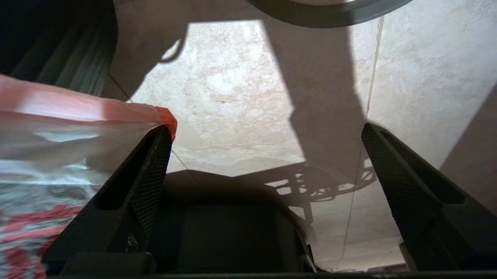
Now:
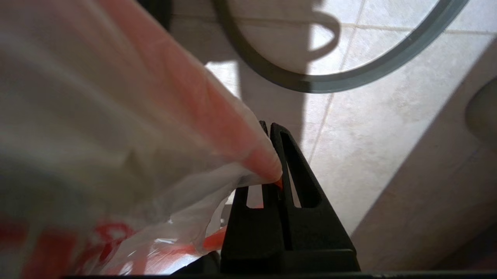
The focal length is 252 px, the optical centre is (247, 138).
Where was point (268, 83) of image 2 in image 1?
[299, 28]
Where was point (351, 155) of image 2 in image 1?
[422, 86]
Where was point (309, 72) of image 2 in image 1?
[347, 0]
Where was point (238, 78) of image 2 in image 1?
[264, 32]
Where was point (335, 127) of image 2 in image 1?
[393, 58]
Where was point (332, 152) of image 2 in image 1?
[396, 88]
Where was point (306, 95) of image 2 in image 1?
[350, 28]
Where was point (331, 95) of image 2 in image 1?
[381, 19]
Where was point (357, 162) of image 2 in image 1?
[430, 93]
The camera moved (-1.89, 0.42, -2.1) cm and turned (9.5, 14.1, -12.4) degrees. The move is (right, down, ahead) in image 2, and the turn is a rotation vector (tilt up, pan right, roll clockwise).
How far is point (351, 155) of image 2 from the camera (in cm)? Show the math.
Match in image 1: (422, 86)
Lens distortion: small
Corrected for the turn = (422, 86) rotated by (-9.5, -14.1, 12.4) degrees = (343, 159)
Parallax in x = 343 − 351 = -8 px, too small to triangulate
Estimated depth ≈ 40.7 cm
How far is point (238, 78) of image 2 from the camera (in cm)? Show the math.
Match in image 1: (264, 32)
Lens distortion: small
Corrected for the turn = (264, 32) rotated by (-9.5, -14.1, 12.4) degrees = (220, 77)
Parallax in x = 220 − 238 = -18 px
Pixels from centre = 220 − 247 = -27 px
Depth = (focal length × move right − pixels from centre × move ahead) / parallax = (252 × (-1.89) − (-27) × (-2.1)) / (-18) = (-476.28 − 56.7) / (-18) = -532.98 / (-18) = 29.6 cm
